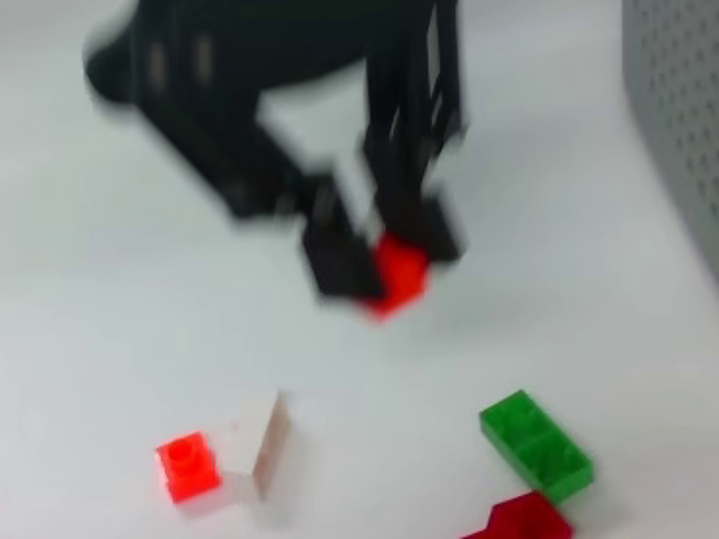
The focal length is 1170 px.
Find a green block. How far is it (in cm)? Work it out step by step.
Pixel: (524, 435)
Edges: (495, 404), (577, 492)
Span in pixels = √((577 − 495)² + (492 − 404)²) = 120 px
Actual span ≈ 3.2 cm
Distance = focal length × actual span ÷ span in pixels = 1170 × 3.2 ÷ 120 = 31.2 cm
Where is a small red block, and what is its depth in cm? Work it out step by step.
Pixel: (188, 464)
Edges: (178, 441), (198, 493)
Span in pixels = √((198 − 178)² + (493 − 441)²) = 56 px
Actual span ≈ 1.7 cm
Distance = focal length × actual span ÷ span in pixels = 1170 × 1.7 ÷ 56 = 35.5 cm
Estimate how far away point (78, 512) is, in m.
0.35
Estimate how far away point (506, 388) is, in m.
0.36
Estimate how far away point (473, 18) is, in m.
0.49
